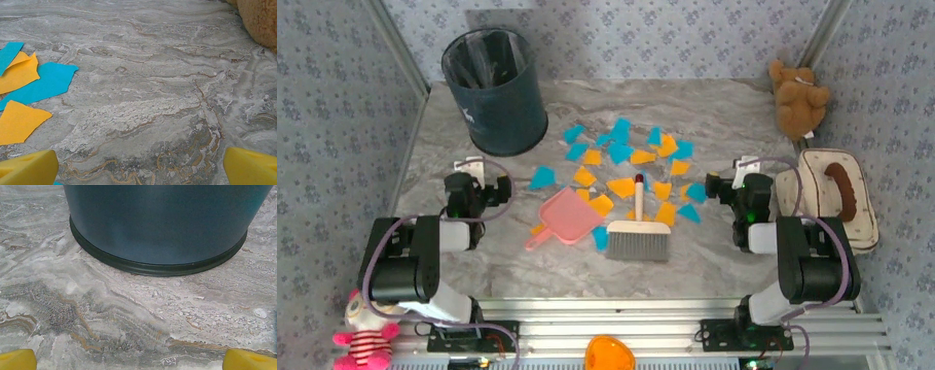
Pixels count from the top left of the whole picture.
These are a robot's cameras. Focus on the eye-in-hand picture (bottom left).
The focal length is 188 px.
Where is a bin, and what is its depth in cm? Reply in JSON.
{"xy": [162, 217], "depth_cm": 14.5}
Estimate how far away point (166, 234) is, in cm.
15.7
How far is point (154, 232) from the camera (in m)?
0.16
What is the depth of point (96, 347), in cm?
15.1
